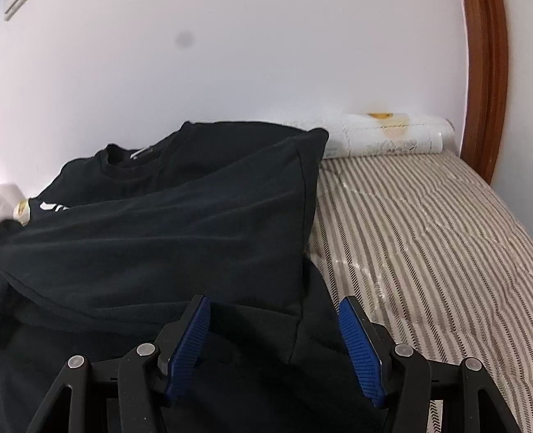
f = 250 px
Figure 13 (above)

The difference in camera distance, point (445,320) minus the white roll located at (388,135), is -173 mm.
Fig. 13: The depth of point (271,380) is 110 mm.
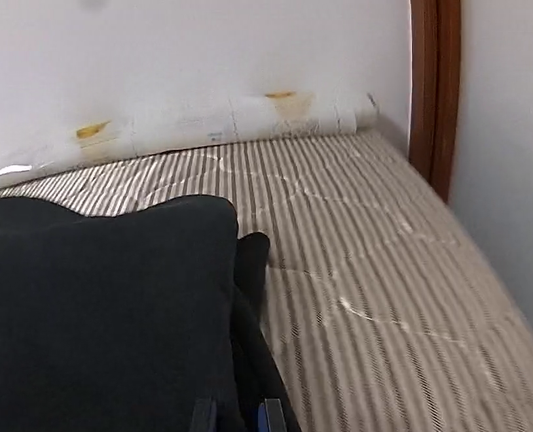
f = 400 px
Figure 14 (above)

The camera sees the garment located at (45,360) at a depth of 141 mm.
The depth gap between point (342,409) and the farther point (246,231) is 140 mm.
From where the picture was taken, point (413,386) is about 199 mm away.
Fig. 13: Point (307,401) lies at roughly 98 mm from the camera.
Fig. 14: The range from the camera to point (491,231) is 429 mm.
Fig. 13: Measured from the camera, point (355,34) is 276 mm away.
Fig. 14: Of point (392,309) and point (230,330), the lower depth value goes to point (230,330).
